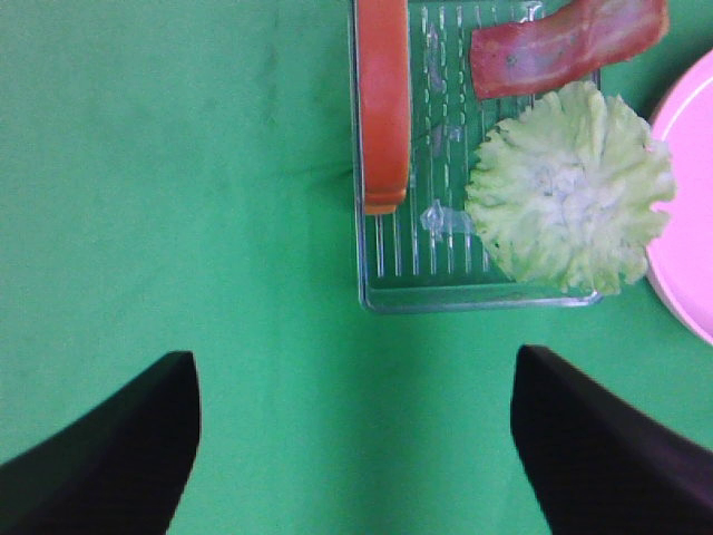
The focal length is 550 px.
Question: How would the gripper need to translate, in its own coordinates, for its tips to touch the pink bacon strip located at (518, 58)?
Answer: 104 millimeters right, 58 millimeters up and 252 millimeters forward

